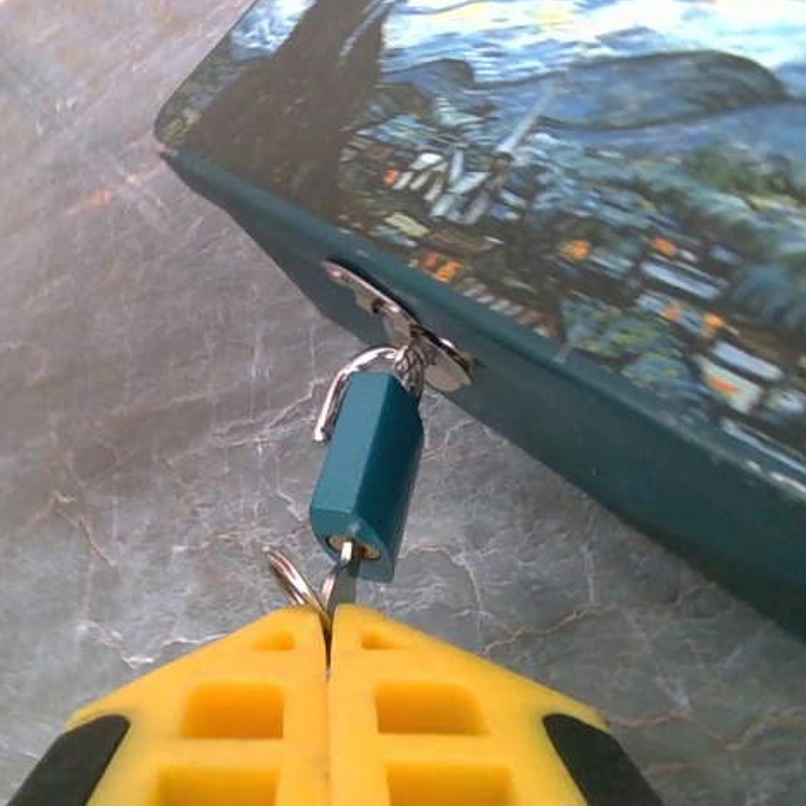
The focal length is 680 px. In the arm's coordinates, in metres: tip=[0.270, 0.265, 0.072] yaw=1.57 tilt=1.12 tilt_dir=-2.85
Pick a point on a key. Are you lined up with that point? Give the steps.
Key: at (338, 582)
Where the gripper would land if it went straight down: (482, 699)
Offset right in the image ≈ 0.000 m
Offset up in the image ≈ 0.008 m
Image right, in the arm's axes = (cos(yaw), sin(yaw)) = (cos(1.57), sin(1.57)) = (0.001, 1.000)
Image up, in the arm's axes = (-sin(yaw), cos(yaw)) = (-1.000, 0.001)
Move = offset right × image right + offset up × image up = 0.000 × (0.001, 1.000) + 0.008 × (-1.000, 0.001) = (-0.008, 0.000) m
New position = tip + move = (0.270, 0.265) + (-0.008, 0.000) = (0.262, 0.265) m
Length of the move = √((-0.008)² + 0.000²) = 0.008 m
Lined up (within 0.02 m)? 0.008 < 0.02, so yes
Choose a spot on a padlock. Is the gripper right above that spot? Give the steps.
Padlock: at (364, 471)
Where the gripper would land if it went straight down: (482, 699)
Offset right in the image ≈ 0.006 m, after correcting for the viewing angle (in raw pixels, the point is left of the landing spot)
Offset up in the image ≈ 0.024 m
Image right, in the arm's axes = (cos(yaw), sin(yaw)) = (cos(1.57), sin(1.57)) = (0.001, 1.000)
Image up, in the arm's axes = (-sin(yaw), cos(yaw)) = (-1.000, 0.001)
Move = offset right × image right + offset up × image up = 0.006 × (0.001, 1.000) + 0.024 × (-1.000, 0.001) = (-0.024, 0.006) m
New position = tip + move = (0.270, 0.265) + (-0.024, 0.006) = (0.246, 0.271) m
Length of the move = √((-0.024)² + 0.006²) = 0.025 m
Lined up (within 0.02 m)? 0.025 ≥ 0.02, so no
